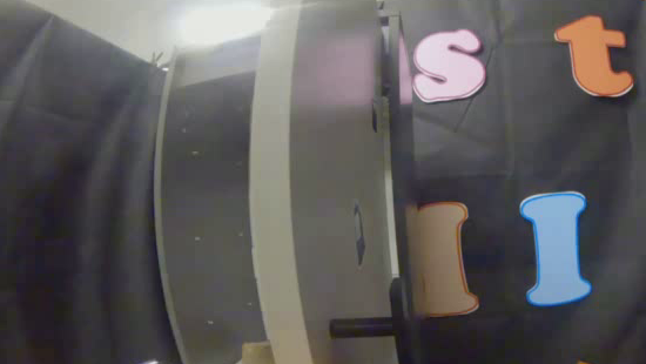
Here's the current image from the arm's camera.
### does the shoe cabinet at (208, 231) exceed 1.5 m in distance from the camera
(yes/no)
No.

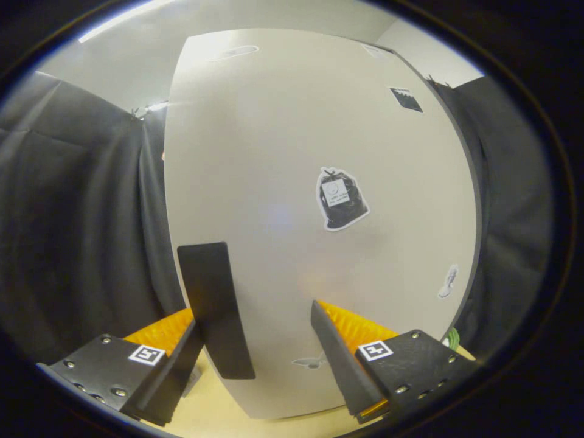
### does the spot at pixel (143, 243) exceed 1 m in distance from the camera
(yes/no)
No.

